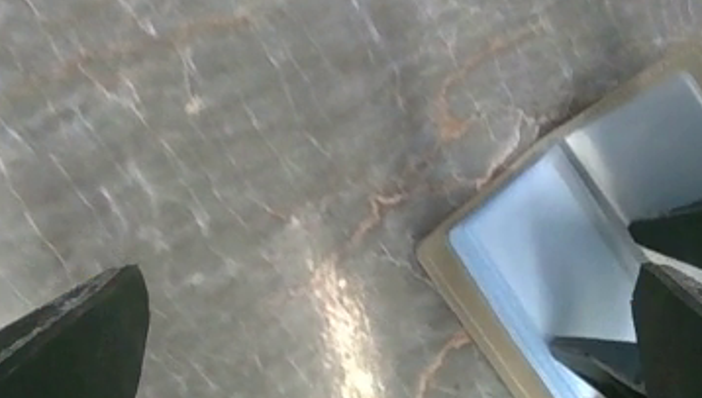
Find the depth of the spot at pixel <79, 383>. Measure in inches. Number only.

4.8

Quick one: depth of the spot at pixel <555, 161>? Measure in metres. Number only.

0.354

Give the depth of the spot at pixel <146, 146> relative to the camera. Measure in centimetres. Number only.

31.7

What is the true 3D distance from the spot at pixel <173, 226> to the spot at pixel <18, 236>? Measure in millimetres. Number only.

53

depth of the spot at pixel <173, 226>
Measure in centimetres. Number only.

31.7

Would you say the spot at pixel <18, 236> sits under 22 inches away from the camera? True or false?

true

